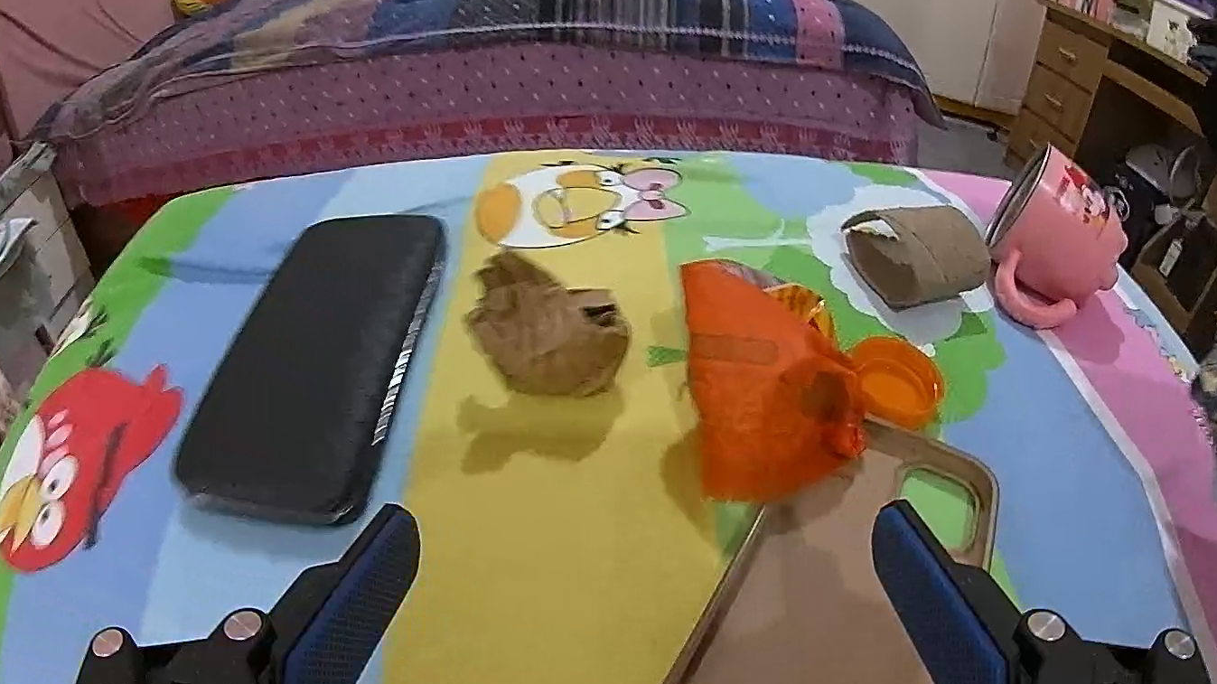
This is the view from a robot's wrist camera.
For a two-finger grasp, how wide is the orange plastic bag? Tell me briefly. I'd estimate 4.9 centimeters.
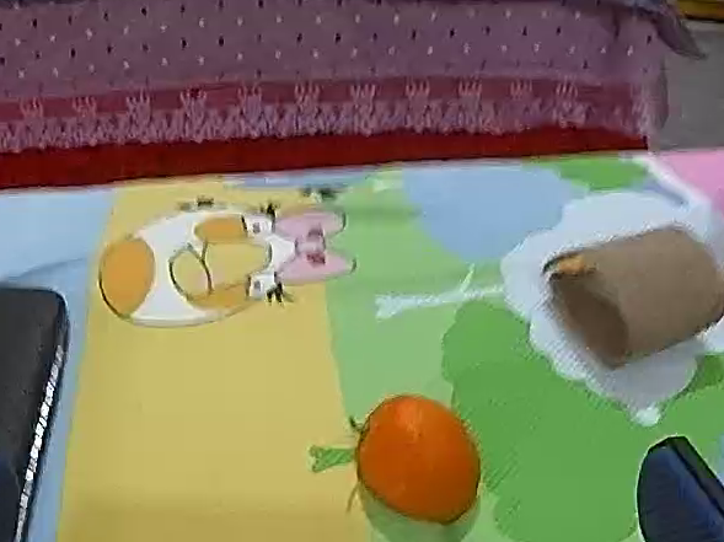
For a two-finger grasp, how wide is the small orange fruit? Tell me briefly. I'd estimate 3.8 centimeters.
